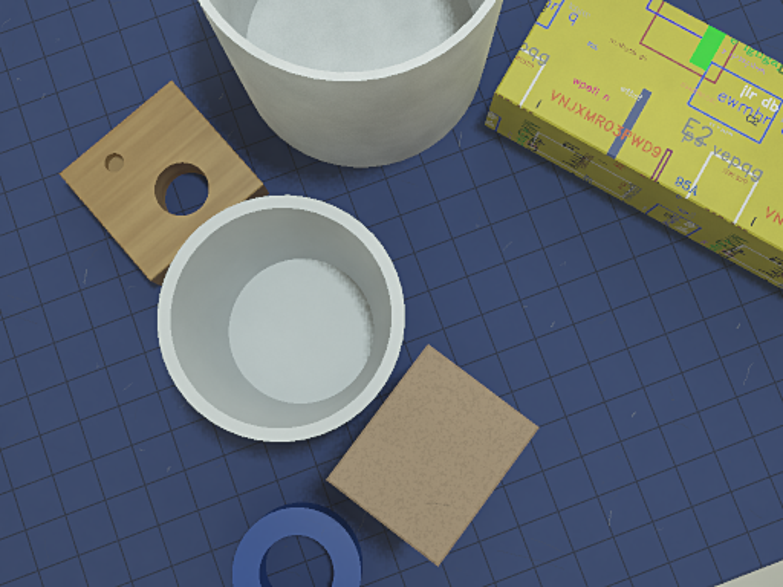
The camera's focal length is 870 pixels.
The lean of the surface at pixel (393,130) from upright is 1 deg.
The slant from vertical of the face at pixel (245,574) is 90 deg.
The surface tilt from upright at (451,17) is 90 deg.
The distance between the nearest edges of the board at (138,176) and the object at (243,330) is 0.02 m.
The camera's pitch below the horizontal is 83 deg.
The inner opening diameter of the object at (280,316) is 0.08 m.
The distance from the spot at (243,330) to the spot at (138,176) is 0.08 m.
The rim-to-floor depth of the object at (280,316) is 0.07 m.
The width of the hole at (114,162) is 0.01 m.
